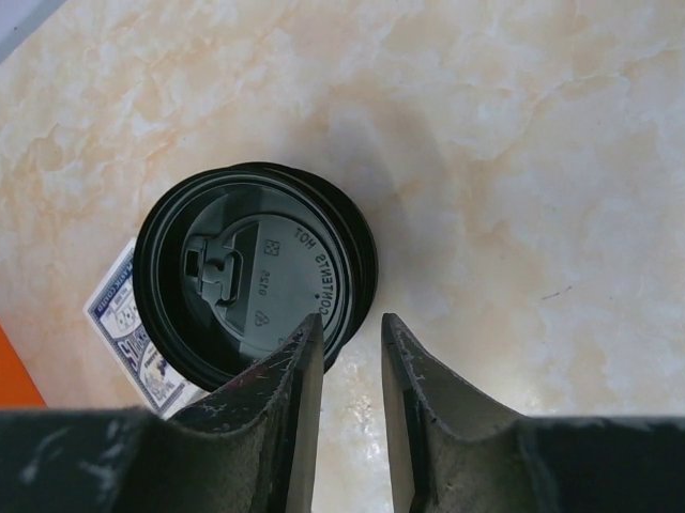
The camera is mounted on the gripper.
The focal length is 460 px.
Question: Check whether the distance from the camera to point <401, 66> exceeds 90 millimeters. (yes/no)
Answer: Yes.

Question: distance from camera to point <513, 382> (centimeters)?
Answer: 19.3 centimeters.

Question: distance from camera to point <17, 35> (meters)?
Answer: 0.334 meters.

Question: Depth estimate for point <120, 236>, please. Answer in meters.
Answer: 0.297 meters.

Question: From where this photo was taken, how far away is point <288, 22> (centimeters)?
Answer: 23.4 centimeters.

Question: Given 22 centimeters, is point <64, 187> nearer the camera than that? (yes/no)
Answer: No.

